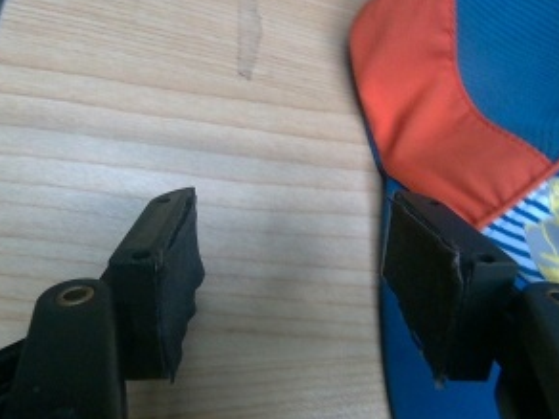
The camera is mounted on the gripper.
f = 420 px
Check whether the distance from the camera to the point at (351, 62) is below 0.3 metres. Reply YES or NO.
YES.
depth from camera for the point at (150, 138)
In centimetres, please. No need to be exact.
13 centimetres.
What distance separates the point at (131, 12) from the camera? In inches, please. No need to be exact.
6 inches.
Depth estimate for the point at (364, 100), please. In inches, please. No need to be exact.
6 inches.
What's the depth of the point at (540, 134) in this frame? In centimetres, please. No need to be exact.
13 centimetres.
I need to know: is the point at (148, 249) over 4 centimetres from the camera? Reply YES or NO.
YES.
